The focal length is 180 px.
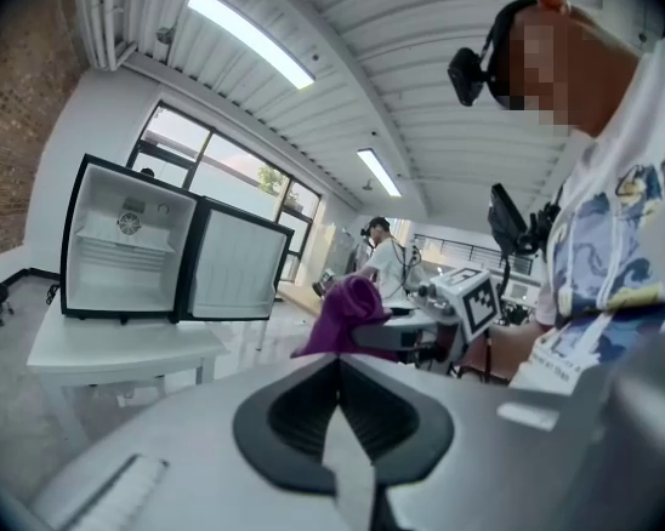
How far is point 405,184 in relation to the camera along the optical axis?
9.298ft

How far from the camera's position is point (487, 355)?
7.75 inches

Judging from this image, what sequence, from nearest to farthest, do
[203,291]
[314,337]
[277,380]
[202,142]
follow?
1. [277,380]
2. [314,337]
3. [203,291]
4. [202,142]

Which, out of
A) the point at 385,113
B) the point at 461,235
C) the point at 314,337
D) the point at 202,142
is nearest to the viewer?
the point at 314,337

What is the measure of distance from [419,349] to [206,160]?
3337 millimetres

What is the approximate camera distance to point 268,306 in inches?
29.67

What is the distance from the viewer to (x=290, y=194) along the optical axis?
3.61 metres

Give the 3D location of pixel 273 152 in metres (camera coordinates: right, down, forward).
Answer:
(-0.992, -1.919, 2.731)

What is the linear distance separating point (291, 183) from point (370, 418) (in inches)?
156.14

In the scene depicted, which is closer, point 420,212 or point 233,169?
point 233,169

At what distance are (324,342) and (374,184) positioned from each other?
3809 millimetres

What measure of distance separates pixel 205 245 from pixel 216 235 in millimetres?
49

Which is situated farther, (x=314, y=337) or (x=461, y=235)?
(x=461, y=235)

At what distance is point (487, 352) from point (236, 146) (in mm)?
3586

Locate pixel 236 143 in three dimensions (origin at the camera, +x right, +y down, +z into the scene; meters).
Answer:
(-1.568, -1.991, 2.464)

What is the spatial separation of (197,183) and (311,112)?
1924 mm

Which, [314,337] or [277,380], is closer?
[277,380]

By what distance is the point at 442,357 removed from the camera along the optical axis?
18.5 cm

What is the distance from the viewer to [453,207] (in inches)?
121.19

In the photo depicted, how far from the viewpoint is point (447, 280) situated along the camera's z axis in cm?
21.8

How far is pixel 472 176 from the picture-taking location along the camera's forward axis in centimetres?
202.2

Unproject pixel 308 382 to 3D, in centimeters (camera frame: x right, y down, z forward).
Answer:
(-1.1, 5.5, 7.7)

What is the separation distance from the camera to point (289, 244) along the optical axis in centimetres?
77.6
